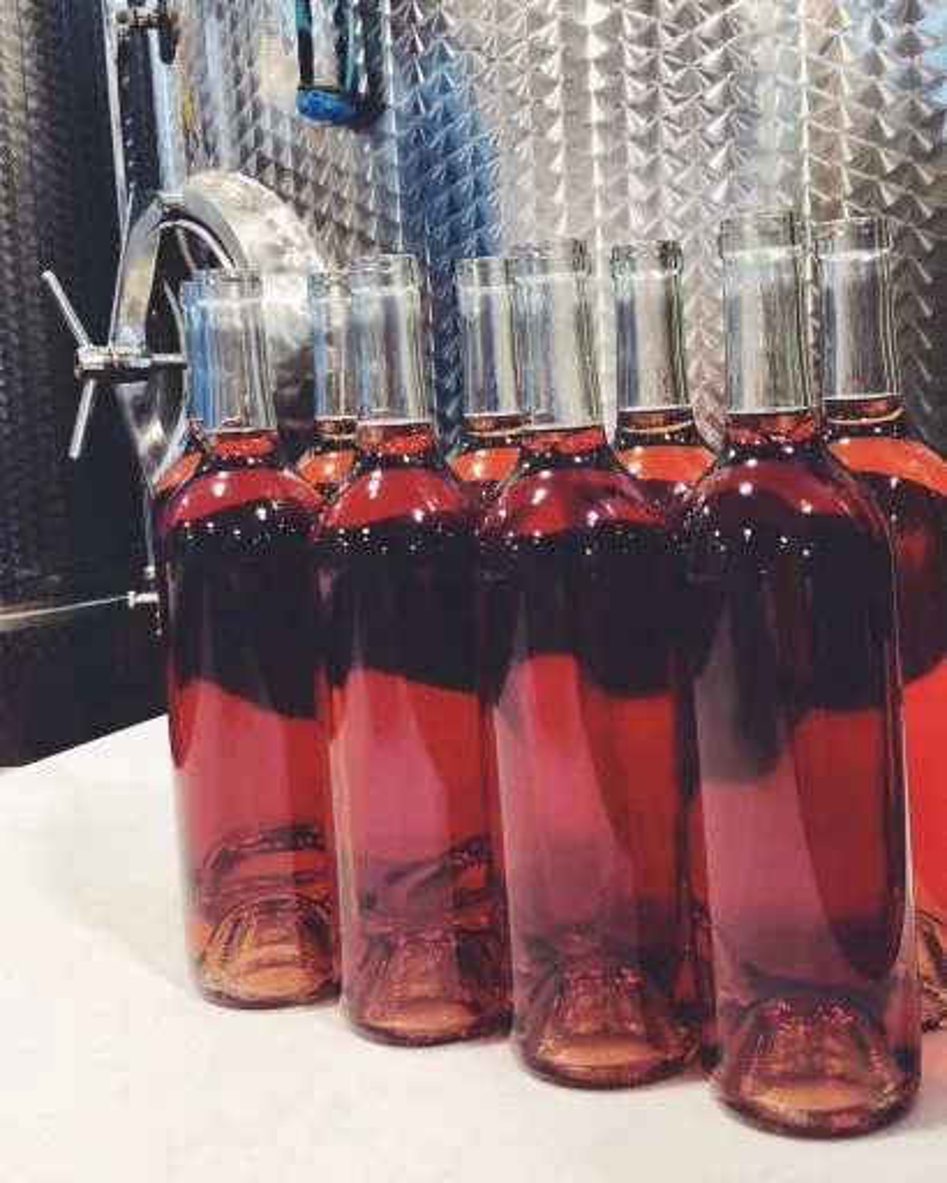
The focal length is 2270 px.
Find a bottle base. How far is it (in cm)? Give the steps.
Pixel: (811, 1070)
Opposite edges: (705, 1059), (918, 1082)
Apparent size = sqrt((918 - 705)**2 + (1082 - 1059)**2) = 214 px
Physical size ~ 6.9 cm
Depth = focal length * physical size / apparent size = 2270 * 6.9 / 214 = 73.2 cm
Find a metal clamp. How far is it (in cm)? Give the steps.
Pixel: (102, 363)
Opposite edges: (49, 271), (84, 451)
Apparent size = sqrt((84 - 49)**2 + (451 - 271)**2) = 183 px
Physical size ~ 12.0 cm
Depth = focal length * physical size / apparent size = 2270 * 12.0 / 183 = 148.9 cm
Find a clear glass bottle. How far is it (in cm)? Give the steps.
Pixel: (798, 738)
Opposite edges: (763, 218), (818, 1133)
Apparent size = sqrt((818 - 763)**2 + (1133 - 218)**2) = 917 px
Physical size ~ 29.6 cm
Depth = focal length * physical size / apparent size = 2270 * 29.6 / 917 = 73.3 cm
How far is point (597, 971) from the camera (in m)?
0.78
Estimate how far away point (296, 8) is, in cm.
119.3
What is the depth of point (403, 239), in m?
1.15
